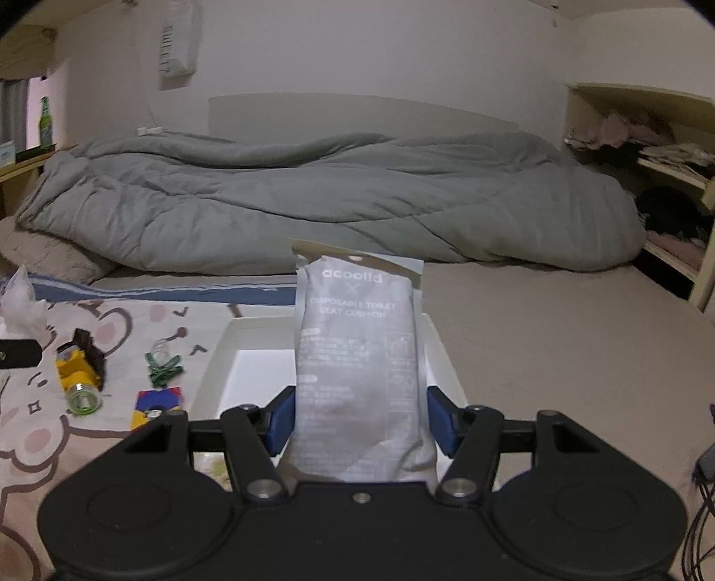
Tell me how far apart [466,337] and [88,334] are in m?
0.551

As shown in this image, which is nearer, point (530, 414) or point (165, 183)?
point (530, 414)

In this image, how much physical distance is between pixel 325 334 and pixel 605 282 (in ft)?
2.884

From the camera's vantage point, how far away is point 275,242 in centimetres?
64.3

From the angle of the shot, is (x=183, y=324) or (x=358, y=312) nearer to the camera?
(x=358, y=312)

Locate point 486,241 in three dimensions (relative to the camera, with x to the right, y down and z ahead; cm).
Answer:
(27.5, -15.8, 70.9)

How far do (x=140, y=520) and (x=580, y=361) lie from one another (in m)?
0.570

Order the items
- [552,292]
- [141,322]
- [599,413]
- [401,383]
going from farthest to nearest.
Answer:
[552,292]
[141,322]
[599,413]
[401,383]

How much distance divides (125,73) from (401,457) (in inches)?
57.66

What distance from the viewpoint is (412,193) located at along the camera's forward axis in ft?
2.285

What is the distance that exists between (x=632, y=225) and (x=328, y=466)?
107.5 cm

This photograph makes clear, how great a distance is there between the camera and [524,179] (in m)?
0.827

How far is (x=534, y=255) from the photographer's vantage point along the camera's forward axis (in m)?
0.728

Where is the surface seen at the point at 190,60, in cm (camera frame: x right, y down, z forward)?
(-59.1, -84.6, 76.8)

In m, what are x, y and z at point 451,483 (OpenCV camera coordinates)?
(0.017, 0.033, 0.057)

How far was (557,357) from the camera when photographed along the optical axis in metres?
0.465

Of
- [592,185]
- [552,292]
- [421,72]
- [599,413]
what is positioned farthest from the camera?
[421,72]

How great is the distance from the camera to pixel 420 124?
3.402 ft

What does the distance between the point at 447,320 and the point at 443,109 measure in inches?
35.09

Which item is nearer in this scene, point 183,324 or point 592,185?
point 183,324

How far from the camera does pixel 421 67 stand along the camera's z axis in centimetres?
93.5

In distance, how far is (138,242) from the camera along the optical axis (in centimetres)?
59.0

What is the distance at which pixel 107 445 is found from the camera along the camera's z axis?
0.266 meters
